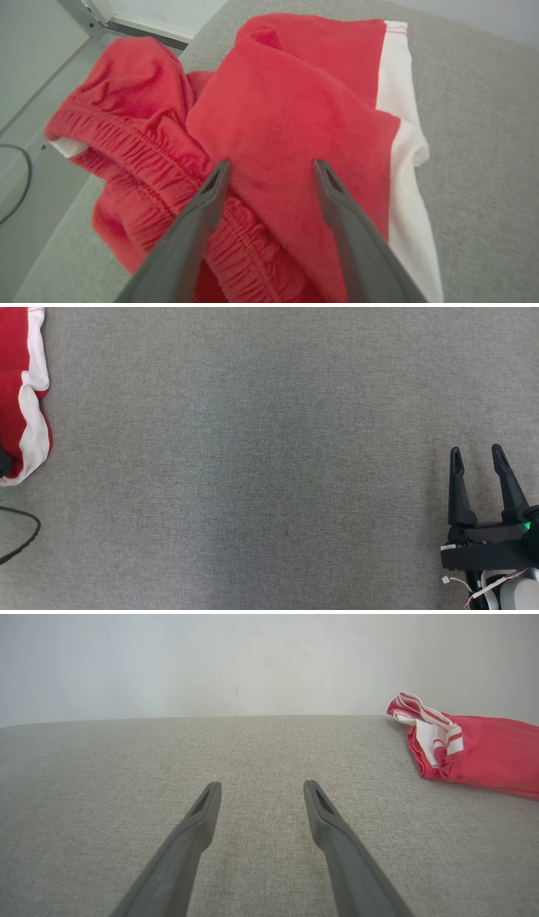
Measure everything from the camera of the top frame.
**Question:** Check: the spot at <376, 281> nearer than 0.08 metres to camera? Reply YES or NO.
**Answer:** YES

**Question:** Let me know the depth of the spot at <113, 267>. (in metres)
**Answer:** Approximately 0.118 metres.

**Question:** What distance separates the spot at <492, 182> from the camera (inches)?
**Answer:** The depth is 4.9 inches.

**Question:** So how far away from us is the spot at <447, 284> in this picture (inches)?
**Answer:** It's roughly 4.0 inches from the lens.

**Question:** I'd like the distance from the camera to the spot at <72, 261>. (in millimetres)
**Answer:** Around 121 millimetres.

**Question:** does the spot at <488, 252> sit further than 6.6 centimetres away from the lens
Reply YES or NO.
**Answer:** YES

